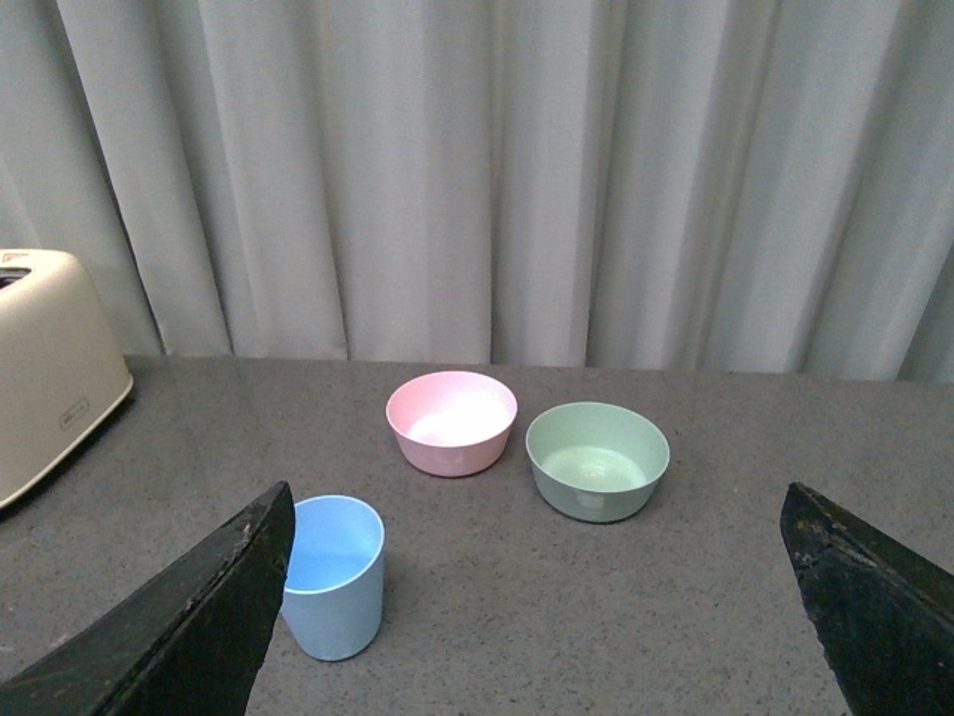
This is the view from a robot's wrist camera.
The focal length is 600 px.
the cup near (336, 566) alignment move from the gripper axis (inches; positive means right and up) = [-4.3, -10.3]
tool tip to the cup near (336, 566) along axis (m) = 0.213
